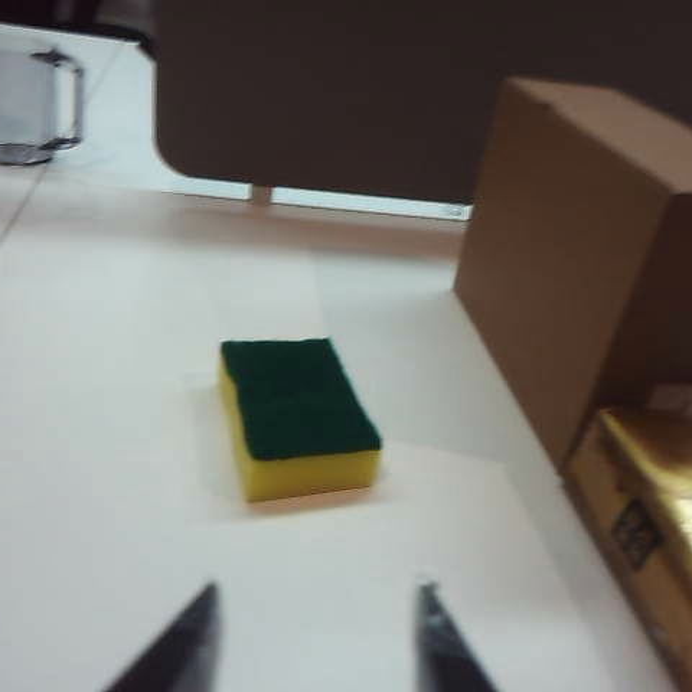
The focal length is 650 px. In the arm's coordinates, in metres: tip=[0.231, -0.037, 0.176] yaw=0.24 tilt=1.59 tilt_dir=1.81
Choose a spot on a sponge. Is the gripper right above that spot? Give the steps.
Sponge: at (306, 438)
Spot straight below the gripper: below the image
Error right in the image: about -0.016 m
Error up in the image: about 0.206 m
Image right, in the arm's axes = (cos(yaw), sin(yaw)) = (cos(0.24), sin(0.24)) = (0.971, 0.238)
Image up, in the arm's axes = (-sin(yaw), cos(yaw)) = (-0.238, 0.971)
Move = error right * image right + error up * image up = -0.016 * (0.971, 0.238) + 0.206 * (-0.238, 0.971) = (-0.065, 0.196) m
New position = tip + move = (0.231, -0.037) + (-0.065, 0.196) = (0.166, 0.159) m
Length of the move = sqrt((-0.065)^2 + 0.196^2) = 0.206 m
Lined up (within 0.02 m)? 0.206 >= 0.02, so no
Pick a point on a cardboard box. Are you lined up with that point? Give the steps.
Cardboard box: at (636, 251)
Spot straight below the gripper: below the image
Error right in the image: about 0.134 m
Error up in the image: about 0.240 m
Image right, in the arm's axes = (cos(yaw), sin(yaw)) = (cos(0.24), sin(0.24)) = (0.971, 0.238)
Image up, in the arm's axes = (-sin(yaw), cos(yaw)) = (-0.238, 0.971)
Move = error right * image right + error up * image up = 0.134 * (0.971, 0.238) + 0.240 * (-0.238, 0.971) = (0.073, 0.265) m
New position = tip + move = (0.231, -0.037) + (0.073, 0.265) = (0.304, 0.228) m
Length of the move = sqrt(0.073^2 + 0.265^2) = 0.275 m
Lined up (within 0.02 m)? 0.275 >= 0.02, so no
